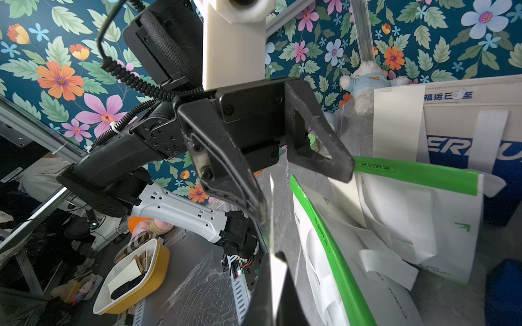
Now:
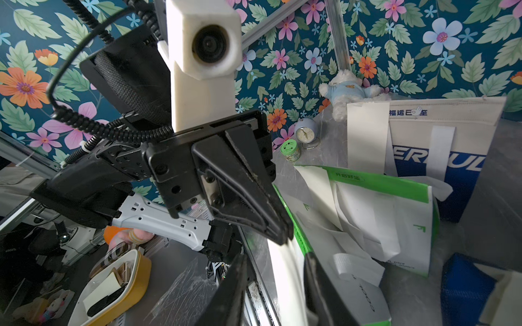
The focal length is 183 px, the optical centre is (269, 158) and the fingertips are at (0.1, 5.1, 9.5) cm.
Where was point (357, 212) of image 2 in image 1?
[386, 207]
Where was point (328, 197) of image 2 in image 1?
[352, 190]
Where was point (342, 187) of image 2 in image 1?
[368, 178]
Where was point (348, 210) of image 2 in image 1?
[375, 205]
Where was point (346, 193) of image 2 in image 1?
[373, 186]
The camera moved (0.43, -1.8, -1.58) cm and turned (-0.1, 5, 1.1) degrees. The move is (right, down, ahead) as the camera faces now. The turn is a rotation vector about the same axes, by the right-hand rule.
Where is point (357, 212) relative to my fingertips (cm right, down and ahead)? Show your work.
In image 1: (386, 207)
Lens distortion: small, but non-square pixels can throw off triangulation
Depth by eye ≈ 29.7 cm
Right of the camera ≈ 14.3 cm
Down from the camera ≈ 8.1 cm
Offset = (right, down, depth) - fingertips = (14.3, 8.1, 29.7) - (0.1, 5.1, 9.5) = (14.2, 3.0, 20.2) cm
Between the fingers? no
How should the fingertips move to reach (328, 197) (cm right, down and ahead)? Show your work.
In image 1: (352, 190)
Lens distortion: small, but non-square pixels can throw off triangulation
Depth by eye ≈ 31.5 cm
Right of the camera ≈ 10.2 cm
Down from the camera ≈ 6.2 cm
Offset = (right, down, depth) - fingertips = (10.2, 6.2, 31.5) - (0.1, 5.1, 9.5) = (10.1, 1.1, 22.0) cm
Between the fingers? no
